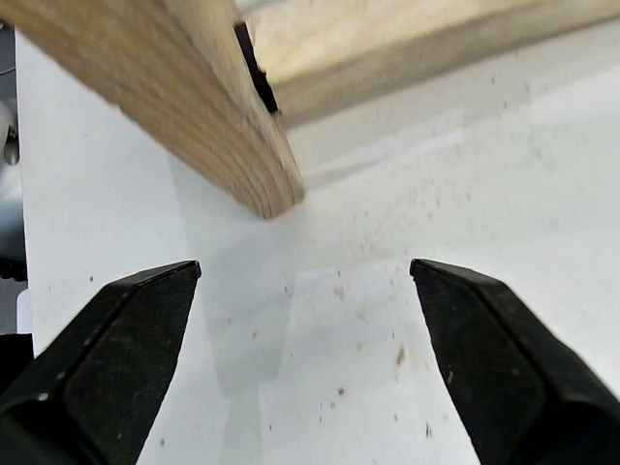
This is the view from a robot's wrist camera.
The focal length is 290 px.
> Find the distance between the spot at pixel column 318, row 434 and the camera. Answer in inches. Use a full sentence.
The range from the camera to the spot at pixel column 318, row 434 is 4.6 inches.
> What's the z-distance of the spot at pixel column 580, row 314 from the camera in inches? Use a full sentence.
The estimated depth of the spot at pixel column 580, row 314 from the camera is 4.2 inches.
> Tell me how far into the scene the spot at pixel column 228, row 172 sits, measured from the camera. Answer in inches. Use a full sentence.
The spot at pixel column 228, row 172 sits 4.2 inches from the camera.
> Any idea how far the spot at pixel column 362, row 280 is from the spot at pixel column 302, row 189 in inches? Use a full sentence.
From the spot at pixel column 362, row 280 to the spot at pixel column 302, row 189 it is 2.0 inches.
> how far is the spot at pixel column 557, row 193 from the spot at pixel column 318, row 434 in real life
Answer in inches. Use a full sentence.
The vector from the spot at pixel column 318, row 434 to the spot at pixel column 557, row 193 has a length of 5.3 inches.
